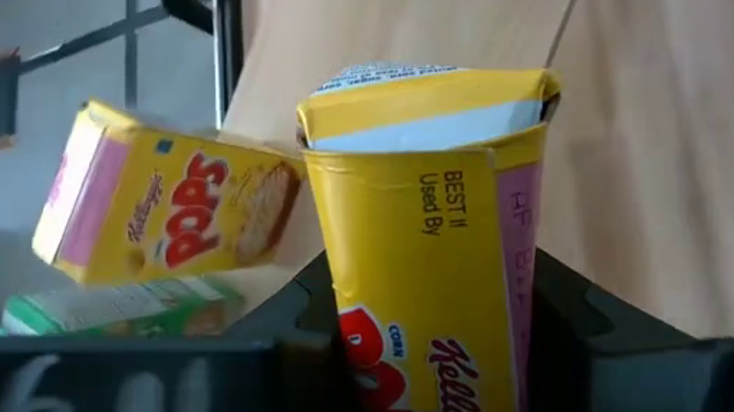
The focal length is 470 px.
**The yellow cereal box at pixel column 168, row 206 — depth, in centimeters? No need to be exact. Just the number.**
21

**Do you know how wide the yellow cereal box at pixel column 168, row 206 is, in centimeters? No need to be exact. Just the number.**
7

